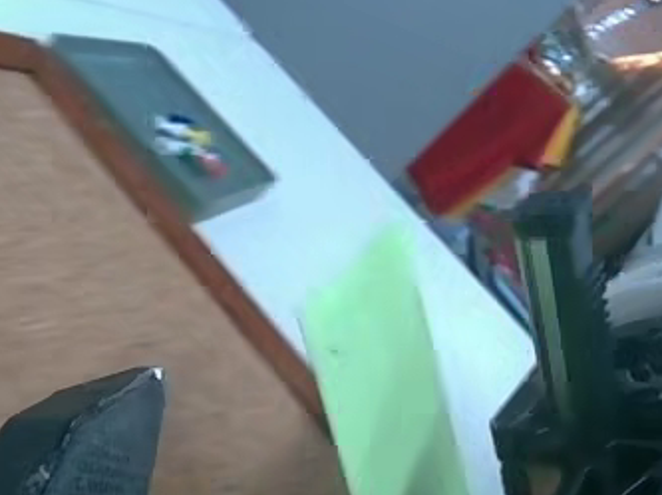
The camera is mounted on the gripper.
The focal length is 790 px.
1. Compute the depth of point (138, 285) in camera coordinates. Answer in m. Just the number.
0.246
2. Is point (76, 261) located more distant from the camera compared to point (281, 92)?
Nope
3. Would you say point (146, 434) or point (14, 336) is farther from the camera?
point (14, 336)
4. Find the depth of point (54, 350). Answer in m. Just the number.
0.197
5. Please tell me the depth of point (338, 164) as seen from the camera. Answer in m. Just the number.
0.586
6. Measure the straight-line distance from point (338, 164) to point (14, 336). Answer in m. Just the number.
0.412
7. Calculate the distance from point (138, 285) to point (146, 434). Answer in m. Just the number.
0.154
